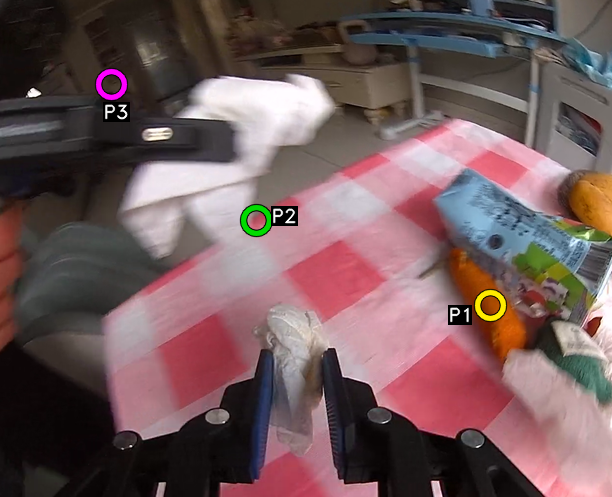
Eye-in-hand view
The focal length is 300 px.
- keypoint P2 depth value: 276 mm
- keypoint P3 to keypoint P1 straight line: 4968 mm
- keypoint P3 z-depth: 3288 mm
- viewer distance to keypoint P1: 145 mm
